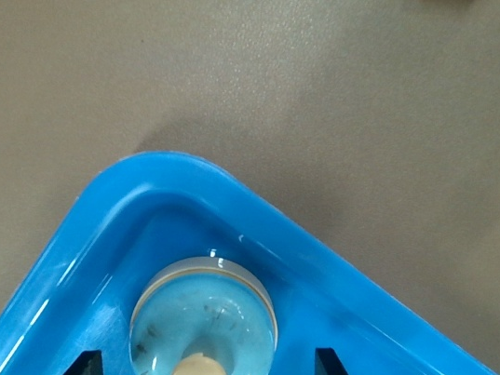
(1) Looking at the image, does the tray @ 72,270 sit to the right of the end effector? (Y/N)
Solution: N.
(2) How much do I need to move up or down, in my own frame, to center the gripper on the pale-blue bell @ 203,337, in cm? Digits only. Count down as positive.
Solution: -2.3
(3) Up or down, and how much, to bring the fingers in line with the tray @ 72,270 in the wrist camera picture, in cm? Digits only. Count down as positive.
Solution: -4.8
